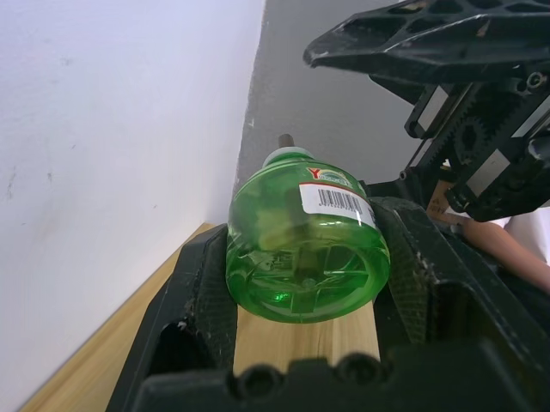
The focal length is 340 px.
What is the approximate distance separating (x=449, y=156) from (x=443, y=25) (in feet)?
0.229

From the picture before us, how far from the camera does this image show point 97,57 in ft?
0.736

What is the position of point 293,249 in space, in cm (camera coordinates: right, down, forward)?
(0.4, 1.0, 7.9)

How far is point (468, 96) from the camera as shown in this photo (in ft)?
0.404

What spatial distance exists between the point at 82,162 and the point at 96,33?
3.44 inches

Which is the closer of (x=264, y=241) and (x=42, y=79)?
(x=264, y=241)

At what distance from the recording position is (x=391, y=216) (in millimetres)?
85

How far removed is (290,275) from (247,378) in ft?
0.094

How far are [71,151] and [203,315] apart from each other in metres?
0.209

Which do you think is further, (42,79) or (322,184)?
(42,79)

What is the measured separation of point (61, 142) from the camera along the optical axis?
0.216 metres

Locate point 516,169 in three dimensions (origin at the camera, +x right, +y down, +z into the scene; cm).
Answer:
(8.1, -1.2, 11.2)

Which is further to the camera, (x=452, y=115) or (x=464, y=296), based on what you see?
(x=452, y=115)

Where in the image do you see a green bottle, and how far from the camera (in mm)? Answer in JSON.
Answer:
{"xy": [302, 252], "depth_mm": 79}

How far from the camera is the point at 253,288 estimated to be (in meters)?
0.085

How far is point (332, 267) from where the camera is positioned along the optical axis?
0.083 meters

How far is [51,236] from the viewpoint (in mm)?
235

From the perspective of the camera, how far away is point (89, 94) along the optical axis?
0.747 ft
